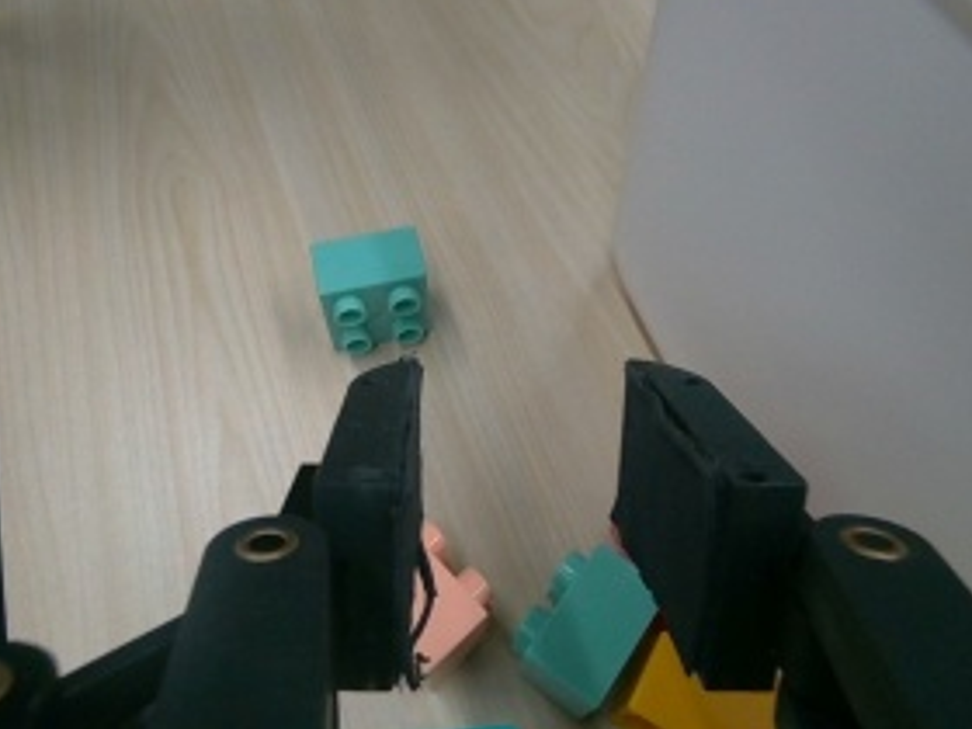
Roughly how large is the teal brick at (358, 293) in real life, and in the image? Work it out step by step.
Physical size ≈ 3.0 cm
Edges: (322, 300), (425, 282)
Size in the image = √((425 - 322)² + (300 - 282)²) = 105 px
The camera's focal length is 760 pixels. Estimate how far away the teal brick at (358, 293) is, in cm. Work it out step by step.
Depth = focal length · physical size / size in the image = 760 · 3.0 / 105 = 21.7 cm
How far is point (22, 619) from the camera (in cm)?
19.9
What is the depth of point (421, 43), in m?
0.314
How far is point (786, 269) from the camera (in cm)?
14.7
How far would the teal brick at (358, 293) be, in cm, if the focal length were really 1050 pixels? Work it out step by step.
Depth = focal length · physical size / size in the image = 1050 · 3.0 / 105 = 30.0 cm
